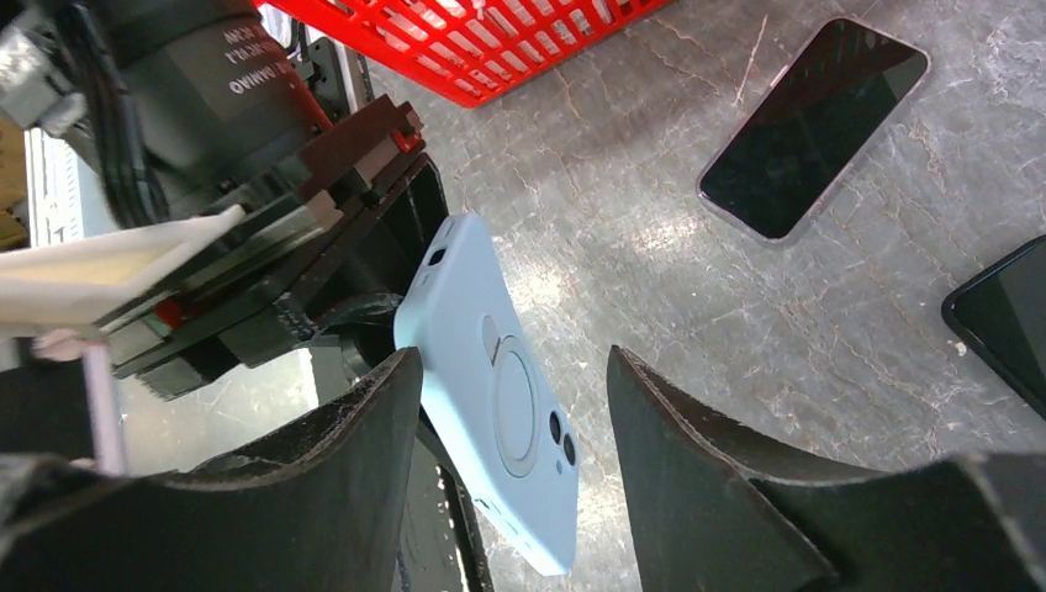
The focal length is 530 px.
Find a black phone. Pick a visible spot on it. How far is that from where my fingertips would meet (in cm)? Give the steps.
Where the fingertips would meet: at (513, 360), depth ≈ 14.9 cm
Black phone: at (855, 70), depth ≈ 34.5 cm
Forward = object depth - fingertip depth = 34.5 - 14.9 = 19.6 cm
Right of the fingertips ≈ 22.1 cm
Down from the fingertips ≈ -16.6 cm
Total distance = sqrt(forward^2 + right^2 + down^2) = sqrt(19.6^2 + 22.1^2 + (-16.6)^2) = 33.9 cm
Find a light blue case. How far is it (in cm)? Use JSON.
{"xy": [455, 315], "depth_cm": 16.9}
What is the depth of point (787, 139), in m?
0.356
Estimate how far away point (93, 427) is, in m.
0.084
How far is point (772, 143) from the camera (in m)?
0.359
